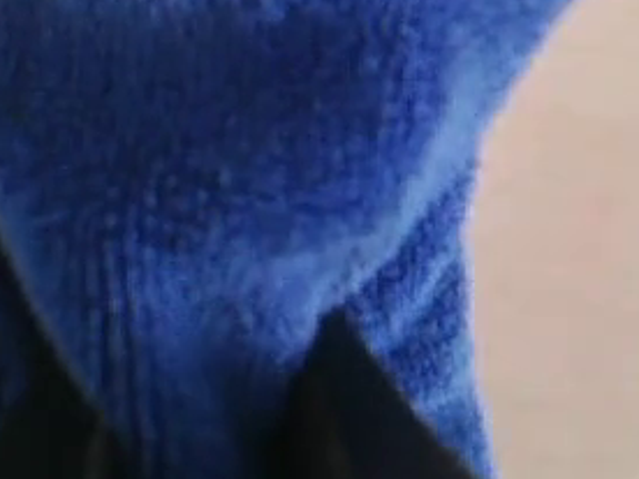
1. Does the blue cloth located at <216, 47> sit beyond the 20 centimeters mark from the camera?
No
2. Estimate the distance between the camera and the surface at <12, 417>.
About 9.0 centimeters
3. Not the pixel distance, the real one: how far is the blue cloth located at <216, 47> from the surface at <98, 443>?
About 3.1 centimeters
